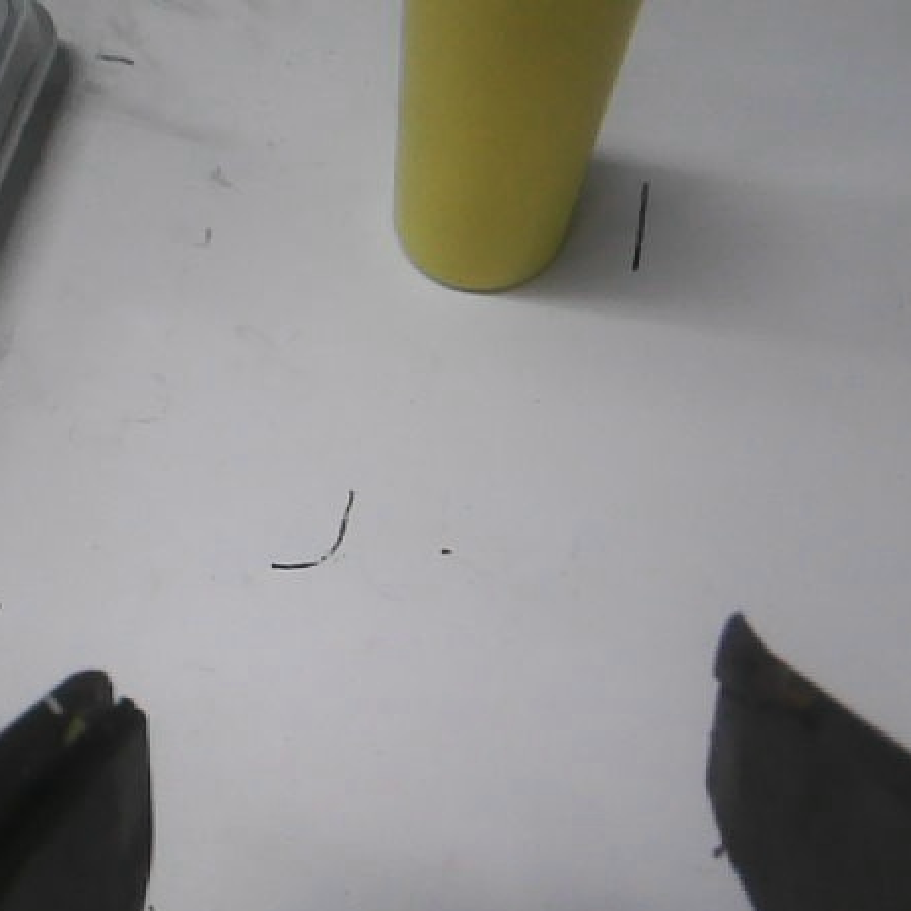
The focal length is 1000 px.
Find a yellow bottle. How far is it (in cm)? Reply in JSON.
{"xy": [506, 80], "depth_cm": 25.5}
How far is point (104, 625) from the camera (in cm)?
31.0
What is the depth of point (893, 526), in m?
0.330
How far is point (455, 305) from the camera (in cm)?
35.4
